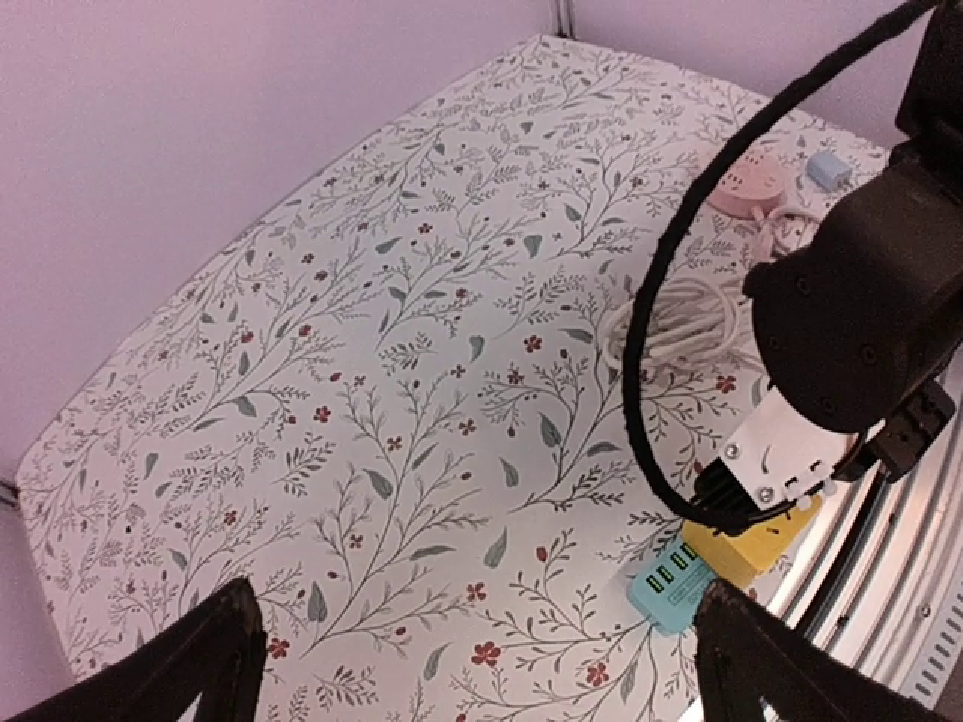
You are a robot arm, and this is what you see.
Check the distance from my fingertips to the teal plastic power strip located at (667, 590). No need to be exact. Tell me briefly. 247mm in a straight line.
